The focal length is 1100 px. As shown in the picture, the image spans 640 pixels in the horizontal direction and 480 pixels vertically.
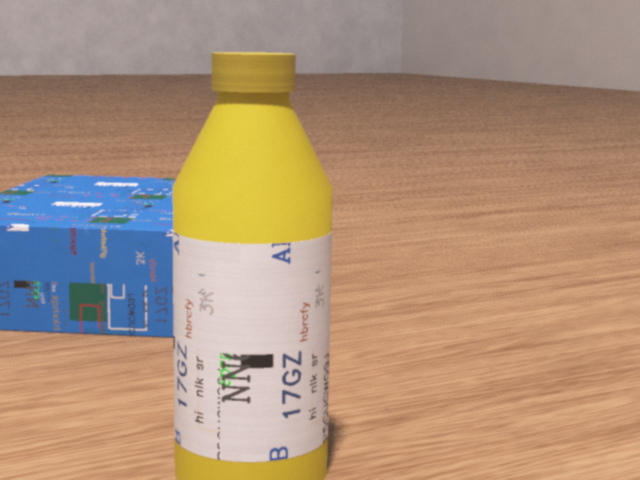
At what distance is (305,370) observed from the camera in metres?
0.394

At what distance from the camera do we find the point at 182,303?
0.394 metres

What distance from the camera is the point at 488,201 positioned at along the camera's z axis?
1098 millimetres

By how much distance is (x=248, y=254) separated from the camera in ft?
1.239

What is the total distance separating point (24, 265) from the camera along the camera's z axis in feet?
1.965

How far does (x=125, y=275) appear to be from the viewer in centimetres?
59.5

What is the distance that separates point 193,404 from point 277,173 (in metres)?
0.089

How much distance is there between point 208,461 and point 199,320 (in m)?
0.052

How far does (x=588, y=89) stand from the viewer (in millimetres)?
3291

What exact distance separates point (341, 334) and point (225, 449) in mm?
226

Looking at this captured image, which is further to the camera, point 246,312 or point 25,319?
point 25,319

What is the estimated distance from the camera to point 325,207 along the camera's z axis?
1.287ft

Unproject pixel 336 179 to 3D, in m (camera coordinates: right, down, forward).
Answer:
(0.019, -0.068, 1.238)

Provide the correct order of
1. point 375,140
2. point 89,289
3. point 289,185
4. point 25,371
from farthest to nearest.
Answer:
1. point 375,140
2. point 89,289
3. point 25,371
4. point 289,185

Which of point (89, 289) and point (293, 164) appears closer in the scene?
point (293, 164)

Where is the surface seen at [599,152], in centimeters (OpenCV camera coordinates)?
(39.7, -12.4, 156.6)

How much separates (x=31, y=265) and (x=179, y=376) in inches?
8.90

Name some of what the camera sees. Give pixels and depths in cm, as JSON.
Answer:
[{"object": "bottle", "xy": [252, 284], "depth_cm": 38.0}]
